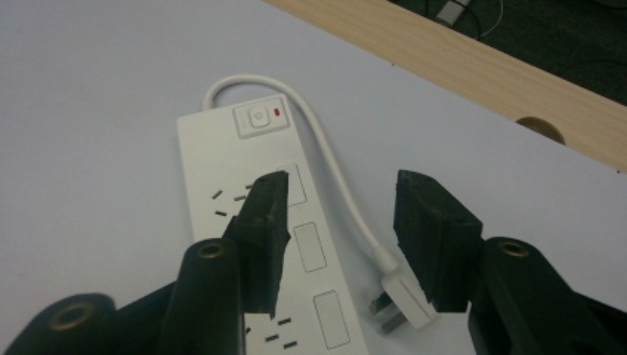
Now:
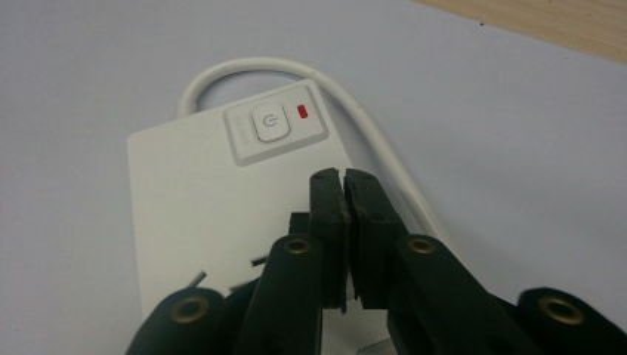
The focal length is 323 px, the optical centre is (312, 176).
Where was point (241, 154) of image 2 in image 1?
[242, 133]
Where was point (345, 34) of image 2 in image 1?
[309, 63]
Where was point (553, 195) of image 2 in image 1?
[411, 168]
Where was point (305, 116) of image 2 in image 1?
[278, 114]
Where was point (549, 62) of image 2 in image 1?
[426, 93]
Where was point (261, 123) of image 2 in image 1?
[253, 117]
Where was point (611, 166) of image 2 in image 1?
[444, 155]
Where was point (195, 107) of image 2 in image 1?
[212, 102]
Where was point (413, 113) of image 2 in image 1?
[343, 117]
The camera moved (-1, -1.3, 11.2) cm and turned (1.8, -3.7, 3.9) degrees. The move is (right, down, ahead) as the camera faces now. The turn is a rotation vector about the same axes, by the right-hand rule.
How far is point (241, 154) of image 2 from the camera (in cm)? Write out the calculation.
Match in image 1: (242, 133)
Lens distortion: small
Without the rotation = (242, 133) rotated by (-1.8, 3.7, -3.9) degrees = (261, 148)
Disparity in x = 261 − 241 = 20 px
Pixels from centre = 261 − 312 = -51 px
Depth = (focal length × move right − pixels from centre × move ahead) / disparity = (323 × (-1) − (-51) × 11.2) / 20 = (-323 − (-571.2)) / 20 = 248.2 / 20 = 12.4 cm
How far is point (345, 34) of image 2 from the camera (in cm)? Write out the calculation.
Match in image 1: (309, 63)
Lens distortion: small
Without the rotation = (309, 63) rotated by (-1.8, 3.7, -3.9) degrees = (323, 74)
Disparity in y = 74 − 34 = 40 px
Pixels from centre = 74 − 176 = -102 px
Depth = (focal length × move down − pixels from centre × move ahead) / disparity = (323 × (-1.3) − (-102) × 11.2) / 40 = (-419.9 − (-1142.4)) / 40 = 722.5 / 40 = 18.1 cm
